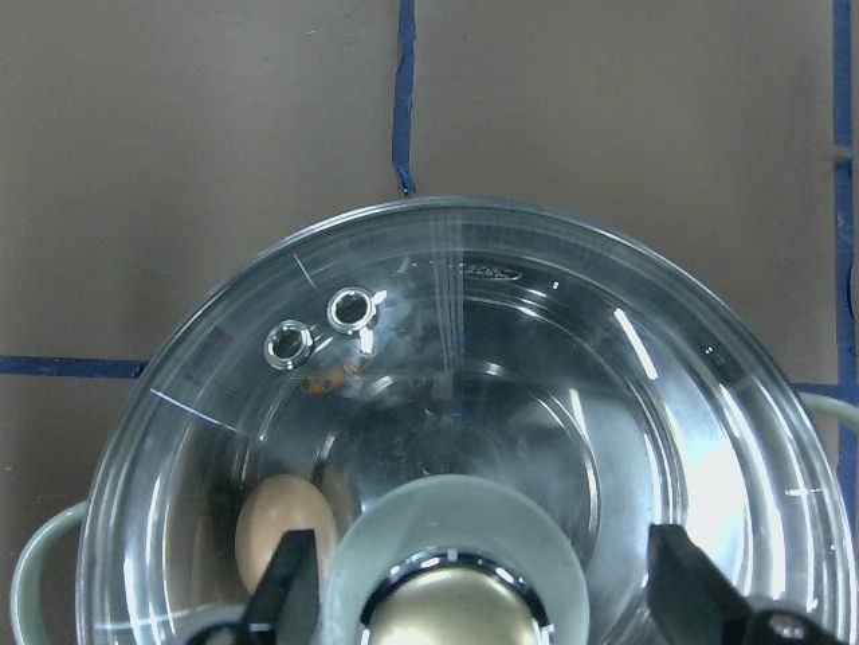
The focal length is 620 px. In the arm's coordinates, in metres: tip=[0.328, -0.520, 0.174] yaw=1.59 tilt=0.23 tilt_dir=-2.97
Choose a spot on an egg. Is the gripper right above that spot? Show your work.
Egg: pixel (285, 503)
Going straight down, the gripper lands at: (479, 551)
Gap right in the image ≈ -0.077 m
Gap up in the image ≈ -0.002 m
Image right, in the arm's axes = (cos(yaw), sin(yaw)) = (cos(1.59), sin(1.59)) = (-0.019, 1.000)
Image up, in the arm's axes = (-sin(yaw), cos(yaw)) = (-1.000, -0.019)
Move = gap right × image right + gap up × image up = -0.077 × (-0.019, 1.000) + (-0.002) × (-1.000, -0.019) = (0.003, -0.077) m
New position = tip + move = (0.328, -0.520) + (0.003, -0.077) = (0.331, -0.597) m
Length of the move = √(0.003² + (-0.077)²) = 0.077 m
Lined up (within 0.02 m)? 0.077 ≥ 0.02, so no
